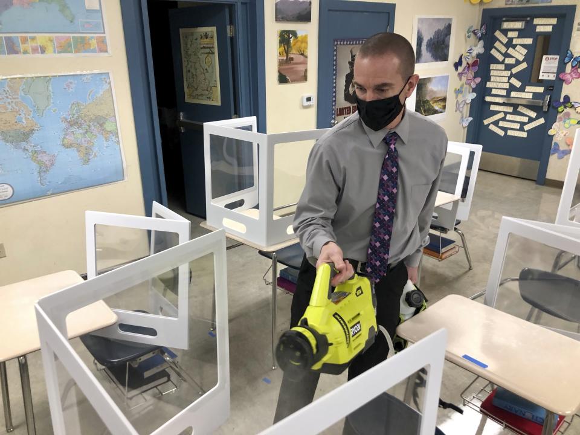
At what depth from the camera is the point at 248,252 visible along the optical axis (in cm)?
381

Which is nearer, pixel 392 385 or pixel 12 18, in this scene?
pixel 392 385

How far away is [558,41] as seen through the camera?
5.22 m

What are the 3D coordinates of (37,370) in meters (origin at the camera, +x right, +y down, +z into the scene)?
(-1.35, 0.81, 2.45)

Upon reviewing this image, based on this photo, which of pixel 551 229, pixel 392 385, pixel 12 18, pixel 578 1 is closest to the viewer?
pixel 392 385

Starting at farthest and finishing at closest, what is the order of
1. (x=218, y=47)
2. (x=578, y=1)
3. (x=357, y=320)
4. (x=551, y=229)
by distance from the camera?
(x=578, y=1) → (x=218, y=47) → (x=551, y=229) → (x=357, y=320)

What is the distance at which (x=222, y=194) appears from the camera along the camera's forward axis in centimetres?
264

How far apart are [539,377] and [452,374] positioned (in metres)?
1.12

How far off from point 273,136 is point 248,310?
129 cm

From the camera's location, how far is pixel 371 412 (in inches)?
30.0

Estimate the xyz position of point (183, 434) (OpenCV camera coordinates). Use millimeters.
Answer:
(-269, 546, 1156)

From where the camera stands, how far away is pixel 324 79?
4.28 metres

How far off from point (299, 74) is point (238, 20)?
0.72 meters

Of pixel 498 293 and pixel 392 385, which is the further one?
pixel 498 293

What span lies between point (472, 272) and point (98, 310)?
288cm

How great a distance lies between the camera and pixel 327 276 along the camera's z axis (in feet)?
3.46

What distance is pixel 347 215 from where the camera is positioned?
4.91 ft

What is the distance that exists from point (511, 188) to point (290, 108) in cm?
298

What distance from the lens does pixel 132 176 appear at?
132 inches

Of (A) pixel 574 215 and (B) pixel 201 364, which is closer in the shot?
(B) pixel 201 364

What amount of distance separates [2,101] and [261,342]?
2043 mm

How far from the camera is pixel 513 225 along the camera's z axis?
1.67 meters

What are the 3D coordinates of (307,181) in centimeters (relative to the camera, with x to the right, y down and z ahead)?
(6, -12, 147)
